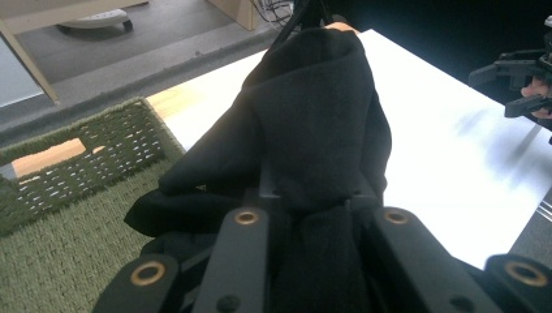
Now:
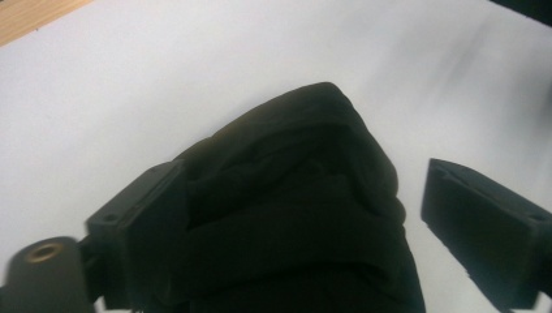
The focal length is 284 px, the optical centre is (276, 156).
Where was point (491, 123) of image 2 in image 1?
[478, 158]
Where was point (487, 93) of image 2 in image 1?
[478, 144]
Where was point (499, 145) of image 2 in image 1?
[481, 169]
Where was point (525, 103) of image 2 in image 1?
[500, 152]
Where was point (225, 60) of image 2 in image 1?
hidden
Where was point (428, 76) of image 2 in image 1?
[445, 131]
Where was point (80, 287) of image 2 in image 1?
on the gripper
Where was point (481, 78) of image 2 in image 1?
[476, 136]
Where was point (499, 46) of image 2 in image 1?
[490, 121]
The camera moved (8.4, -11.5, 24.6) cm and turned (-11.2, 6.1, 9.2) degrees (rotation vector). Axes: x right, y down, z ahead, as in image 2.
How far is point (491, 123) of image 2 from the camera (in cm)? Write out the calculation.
Same point in image 1: (478, 158)
Lens distortion: small
With the camera's turn undone = (478, 158) rotated by (11.2, -6.1, -9.2) degrees = (434, 75)
Disparity in x = 434 - 491 = -57 px
Pixels from centre = 434 - 276 = 158 px
Depth = (focal length * move right - pixels from centre * move ahead) / disparity = (284 * 8.4 - 158 * 24.6) / (-57) = (2385.6 - 3886.8) / (-57) = -1501.2 / (-57) = 26.3 cm
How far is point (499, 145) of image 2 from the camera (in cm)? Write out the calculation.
Same point in image 1: (481, 169)
Lens distortion: small
With the camera's turn undone = (481, 169) rotated by (11.2, -6.1, -9.2) degrees = (437, 85)
Disparity in x = 437 - 499 = -62 px
Pixels from centre = 437 - 276 = 161 px
Depth = (focal length * move right - pixels from centre * move ahead) / disparity = (284 * 8.4 - 161 * 24.6) / (-62) = (2385.6 - 3960.6) / (-62) = -1575 / (-62) = 25.4 cm
